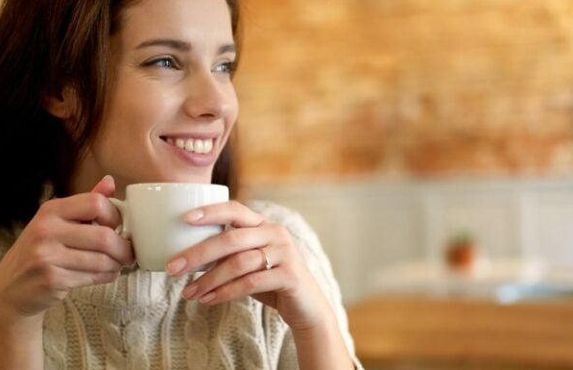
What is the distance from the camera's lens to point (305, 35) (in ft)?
17.5

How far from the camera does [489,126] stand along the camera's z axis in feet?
16.0

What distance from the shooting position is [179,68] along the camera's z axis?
102cm

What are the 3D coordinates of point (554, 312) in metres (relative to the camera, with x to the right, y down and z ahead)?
(0.81, 0.39, 2.46)

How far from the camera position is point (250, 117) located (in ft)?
18.0

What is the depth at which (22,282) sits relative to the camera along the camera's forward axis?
2.67 feet

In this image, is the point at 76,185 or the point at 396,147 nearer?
the point at 76,185

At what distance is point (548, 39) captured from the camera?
4.70 metres

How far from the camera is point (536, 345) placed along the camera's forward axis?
2.04 meters

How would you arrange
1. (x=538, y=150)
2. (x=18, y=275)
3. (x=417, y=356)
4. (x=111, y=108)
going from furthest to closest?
(x=538, y=150) > (x=417, y=356) > (x=111, y=108) > (x=18, y=275)

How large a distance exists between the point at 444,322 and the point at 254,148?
3233 mm

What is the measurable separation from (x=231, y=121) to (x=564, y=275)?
9.58 feet

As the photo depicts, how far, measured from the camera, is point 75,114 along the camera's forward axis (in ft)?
3.46

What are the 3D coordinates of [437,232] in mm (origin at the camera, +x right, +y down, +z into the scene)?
(919, 287, 5000)

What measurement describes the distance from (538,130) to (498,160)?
0.94ft

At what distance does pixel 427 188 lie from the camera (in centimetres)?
501

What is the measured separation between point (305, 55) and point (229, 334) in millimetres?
4389

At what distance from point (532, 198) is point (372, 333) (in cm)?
275

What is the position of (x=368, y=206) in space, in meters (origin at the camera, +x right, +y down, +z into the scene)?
(0.51, 0.13, 5.17)

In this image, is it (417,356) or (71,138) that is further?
(417,356)

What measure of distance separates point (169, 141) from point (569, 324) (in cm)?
165

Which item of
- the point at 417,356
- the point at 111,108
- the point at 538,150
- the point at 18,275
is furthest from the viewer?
the point at 538,150

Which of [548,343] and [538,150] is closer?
[548,343]
